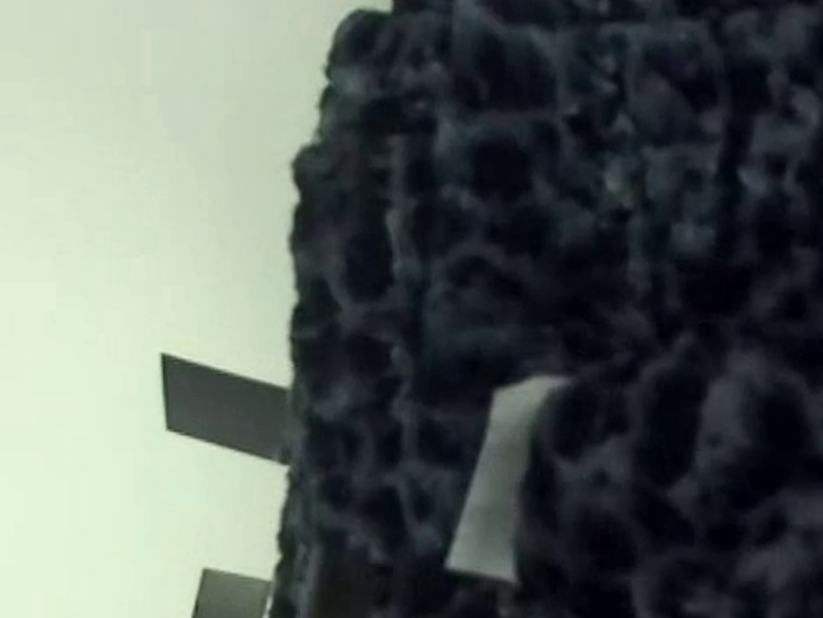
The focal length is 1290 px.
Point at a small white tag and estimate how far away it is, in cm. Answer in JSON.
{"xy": [502, 483], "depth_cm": 16.7}
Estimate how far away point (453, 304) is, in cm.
16.6
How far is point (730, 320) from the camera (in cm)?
15.9
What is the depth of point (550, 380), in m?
0.16
